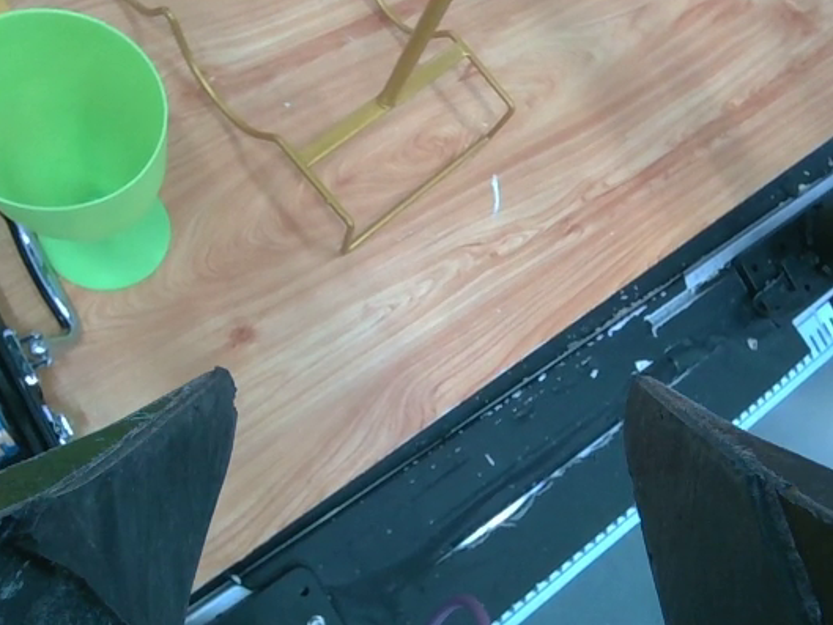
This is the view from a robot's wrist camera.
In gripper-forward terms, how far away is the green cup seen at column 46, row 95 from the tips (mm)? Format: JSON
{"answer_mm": 187}
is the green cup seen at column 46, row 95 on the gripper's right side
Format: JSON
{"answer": false}
